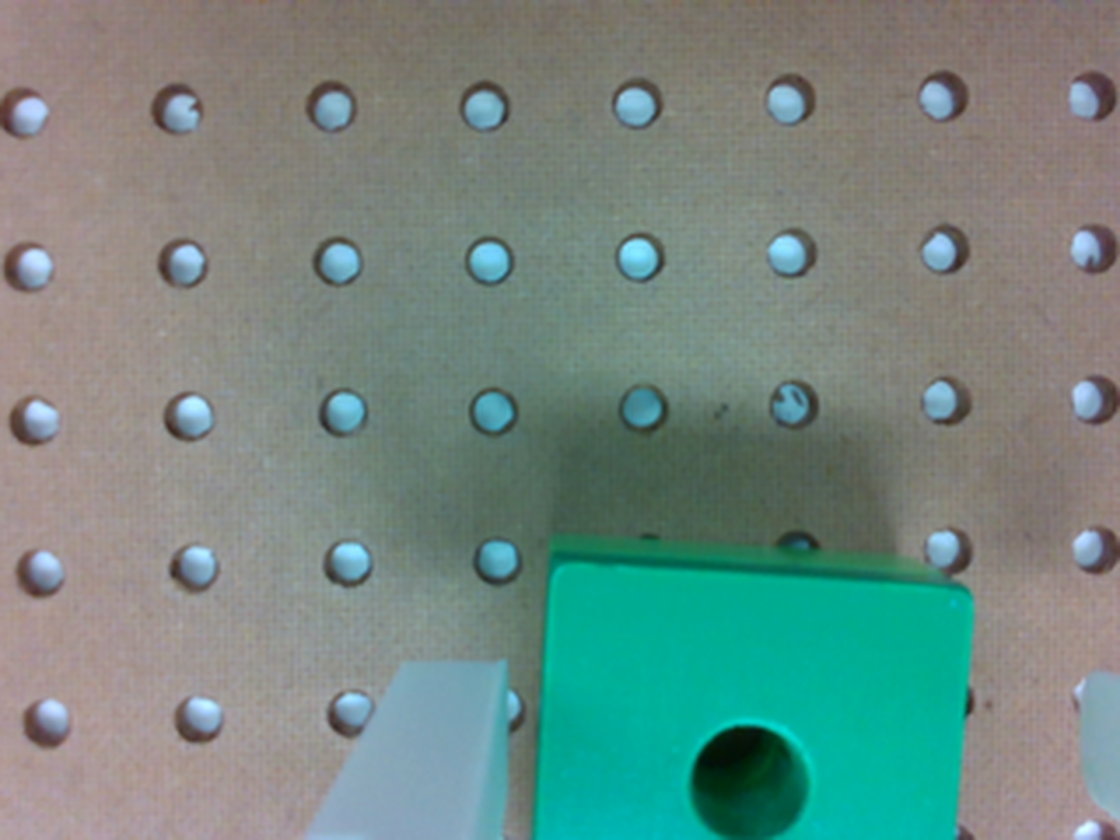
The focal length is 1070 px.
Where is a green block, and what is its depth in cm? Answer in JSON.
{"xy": [736, 691], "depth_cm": 15.1}
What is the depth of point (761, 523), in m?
0.181
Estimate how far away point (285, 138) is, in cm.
17.8
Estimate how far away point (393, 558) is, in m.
0.181
